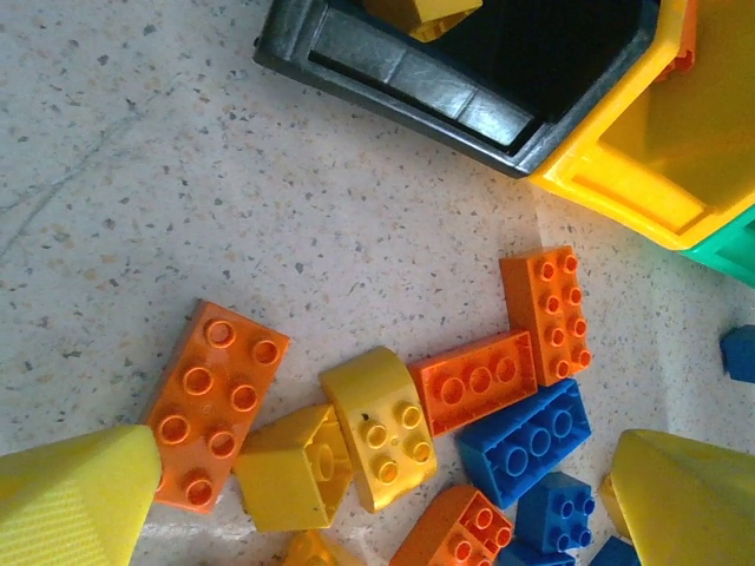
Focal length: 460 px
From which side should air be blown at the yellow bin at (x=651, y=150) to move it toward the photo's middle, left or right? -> Right
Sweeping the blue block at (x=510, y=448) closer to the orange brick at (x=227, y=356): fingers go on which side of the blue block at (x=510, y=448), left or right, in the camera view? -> Right
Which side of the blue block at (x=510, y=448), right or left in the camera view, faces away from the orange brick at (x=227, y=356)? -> Right
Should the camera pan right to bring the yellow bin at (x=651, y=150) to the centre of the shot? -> Yes
